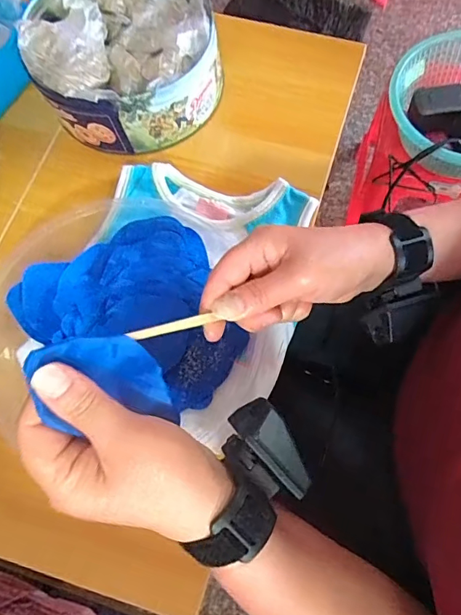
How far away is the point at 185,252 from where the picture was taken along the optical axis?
43.2 centimetres

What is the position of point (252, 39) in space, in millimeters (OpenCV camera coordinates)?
(28, -305, 528)

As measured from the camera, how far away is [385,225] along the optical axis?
0.33 m

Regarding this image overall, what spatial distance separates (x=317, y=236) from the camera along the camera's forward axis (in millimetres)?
320

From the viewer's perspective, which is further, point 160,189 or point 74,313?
point 160,189

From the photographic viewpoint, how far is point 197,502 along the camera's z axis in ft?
0.84

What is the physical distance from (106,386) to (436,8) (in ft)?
4.24

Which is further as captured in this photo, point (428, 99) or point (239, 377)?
point (428, 99)

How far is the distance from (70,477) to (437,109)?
69.8 centimetres

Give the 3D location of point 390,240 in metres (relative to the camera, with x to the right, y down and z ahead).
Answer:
(0.117, -0.048, 0.323)

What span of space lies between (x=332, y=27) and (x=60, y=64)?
588mm

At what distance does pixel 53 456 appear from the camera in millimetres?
251

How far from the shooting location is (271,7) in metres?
0.84

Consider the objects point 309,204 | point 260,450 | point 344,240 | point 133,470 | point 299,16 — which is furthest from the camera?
point 299,16

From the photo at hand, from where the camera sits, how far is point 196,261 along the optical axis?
0.43 m

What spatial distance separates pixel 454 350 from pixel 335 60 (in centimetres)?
37.2

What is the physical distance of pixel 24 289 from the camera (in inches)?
16.94

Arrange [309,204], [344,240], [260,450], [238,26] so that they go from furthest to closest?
[238,26]
[309,204]
[344,240]
[260,450]

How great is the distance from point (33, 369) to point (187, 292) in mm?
186

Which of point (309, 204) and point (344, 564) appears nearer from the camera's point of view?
point (344, 564)

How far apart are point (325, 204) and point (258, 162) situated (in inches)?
21.07

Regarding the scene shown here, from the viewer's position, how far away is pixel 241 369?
41.2 centimetres

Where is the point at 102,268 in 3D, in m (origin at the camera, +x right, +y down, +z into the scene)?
(-0.110, -0.035, 0.425)
